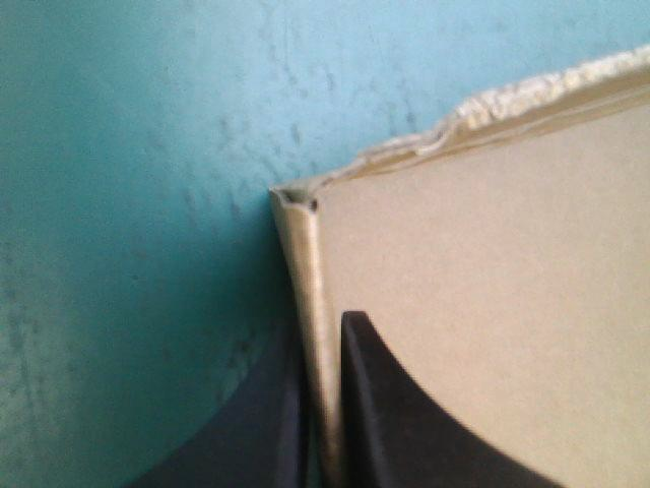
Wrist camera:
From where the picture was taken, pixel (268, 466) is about 2.5 inches away.
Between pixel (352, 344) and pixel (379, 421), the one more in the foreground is pixel (379, 421).
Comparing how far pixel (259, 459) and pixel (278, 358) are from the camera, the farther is pixel (278, 358).
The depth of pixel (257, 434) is 2.8 inches.
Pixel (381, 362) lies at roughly 3.6 inches from the camera.
